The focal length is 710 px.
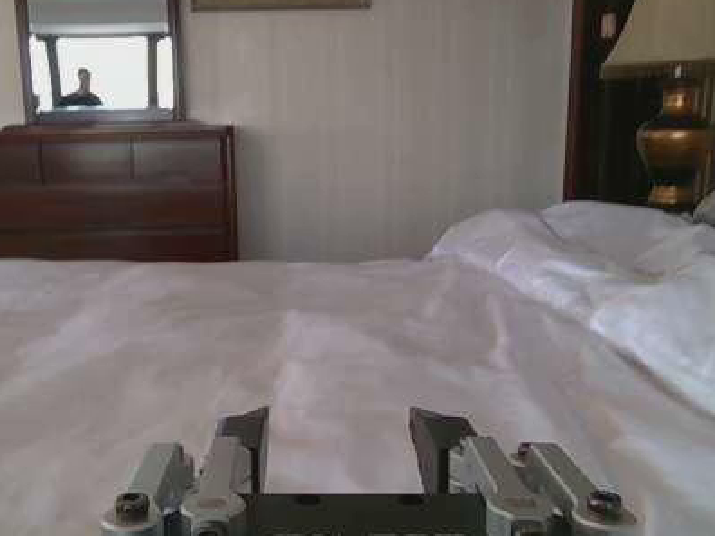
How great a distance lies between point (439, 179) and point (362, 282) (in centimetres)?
222.5

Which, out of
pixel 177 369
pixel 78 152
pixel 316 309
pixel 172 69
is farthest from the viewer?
pixel 172 69

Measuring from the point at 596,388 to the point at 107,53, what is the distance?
112.91 inches

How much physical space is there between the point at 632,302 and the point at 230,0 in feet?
8.83

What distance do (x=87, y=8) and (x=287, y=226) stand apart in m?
1.29

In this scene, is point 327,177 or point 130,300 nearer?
point 130,300

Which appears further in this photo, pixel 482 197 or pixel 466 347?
pixel 482 197

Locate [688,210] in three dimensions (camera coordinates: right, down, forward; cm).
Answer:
(96.6, -17.0, 213.3)

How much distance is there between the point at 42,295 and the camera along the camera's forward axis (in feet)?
3.46

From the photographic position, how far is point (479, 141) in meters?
3.35

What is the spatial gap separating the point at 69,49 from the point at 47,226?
0.84 meters

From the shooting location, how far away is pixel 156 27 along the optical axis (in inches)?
119.10

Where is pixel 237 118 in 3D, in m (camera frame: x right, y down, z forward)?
(-0.547, -0.681, 3.179)

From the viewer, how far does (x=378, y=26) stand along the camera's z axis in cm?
318.8

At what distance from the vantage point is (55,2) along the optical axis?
2.94 m

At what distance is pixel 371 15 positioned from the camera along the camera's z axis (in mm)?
3175

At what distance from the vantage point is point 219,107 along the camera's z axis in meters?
3.16

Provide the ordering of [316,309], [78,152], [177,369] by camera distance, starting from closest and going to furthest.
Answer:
1. [177,369]
2. [316,309]
3. [78,152]

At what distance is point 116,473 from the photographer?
52.7 cm

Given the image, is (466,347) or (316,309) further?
(316,309)

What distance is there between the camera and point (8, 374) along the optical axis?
72.5cm

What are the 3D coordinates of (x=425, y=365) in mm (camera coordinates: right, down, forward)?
(68, 99, 727)

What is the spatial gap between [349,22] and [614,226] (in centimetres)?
213.6
